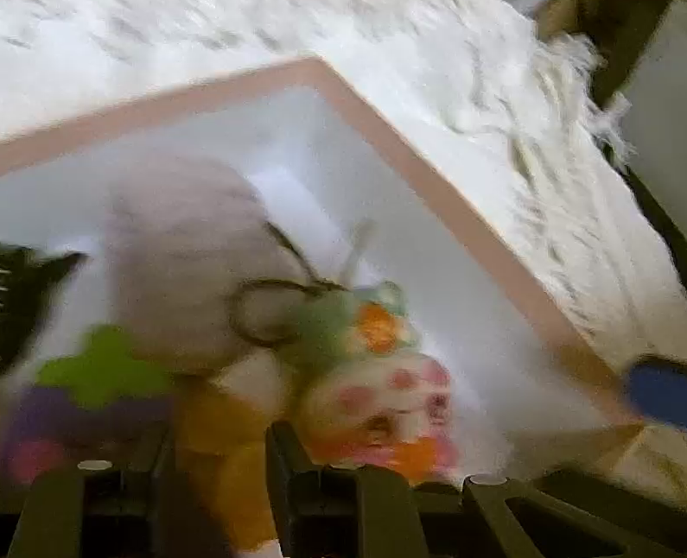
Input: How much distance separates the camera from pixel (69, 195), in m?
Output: It's roughly 0.216 m from the lens.
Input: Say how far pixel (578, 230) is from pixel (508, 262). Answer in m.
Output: Approximately 0.116 m.
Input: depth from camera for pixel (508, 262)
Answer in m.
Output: The camera is 0.230 m from pixel (508, 262).
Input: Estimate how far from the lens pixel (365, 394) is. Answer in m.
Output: Somewhere near 0.186 m.
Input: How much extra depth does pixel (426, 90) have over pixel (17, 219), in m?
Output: Around 0.114 m, I think.
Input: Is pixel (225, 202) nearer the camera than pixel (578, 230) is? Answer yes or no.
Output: Yes.
